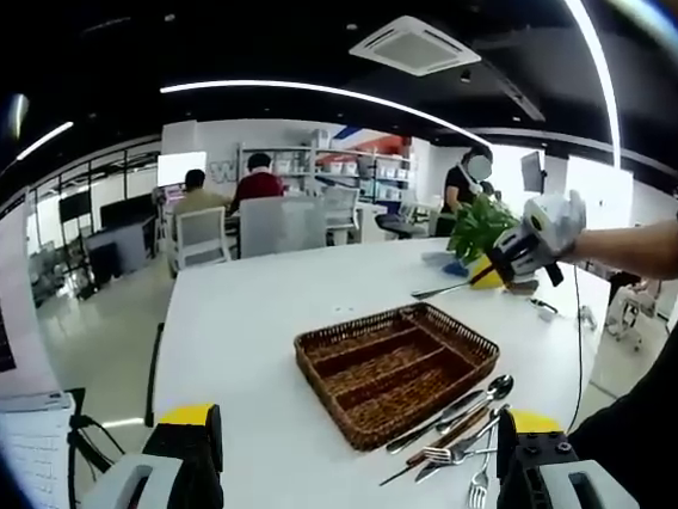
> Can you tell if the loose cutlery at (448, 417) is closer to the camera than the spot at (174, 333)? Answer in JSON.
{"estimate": true}
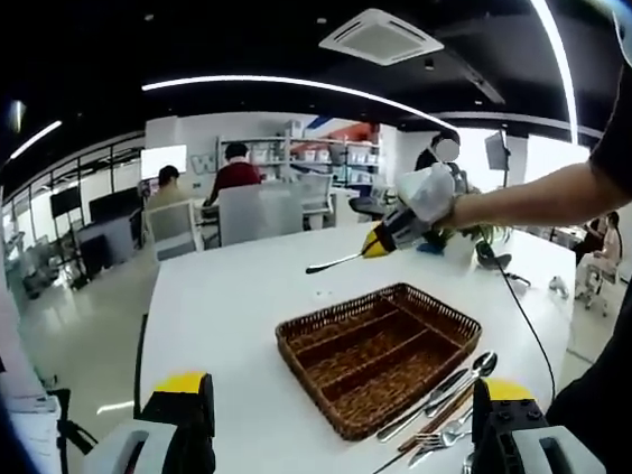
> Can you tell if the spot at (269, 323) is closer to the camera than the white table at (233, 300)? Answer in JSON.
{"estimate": true}
